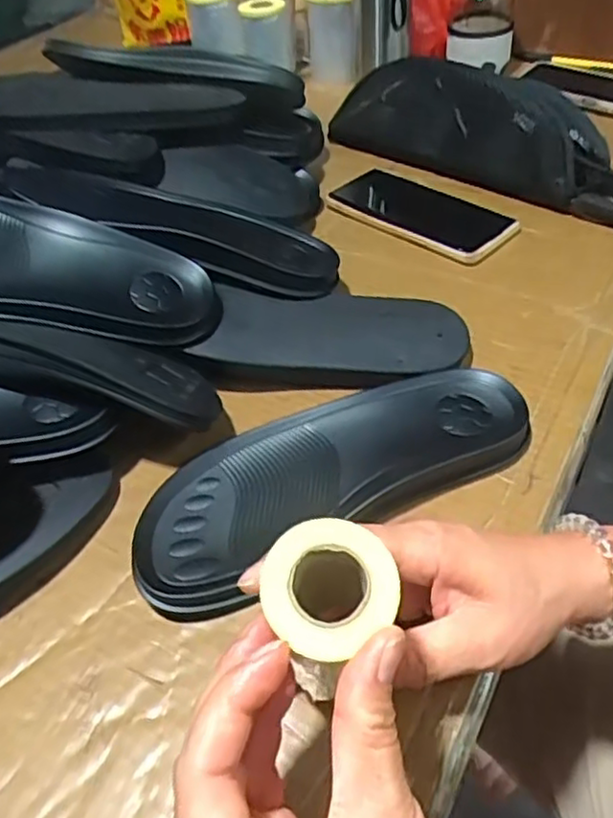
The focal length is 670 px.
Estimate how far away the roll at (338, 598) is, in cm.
22.7
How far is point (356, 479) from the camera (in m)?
0.39
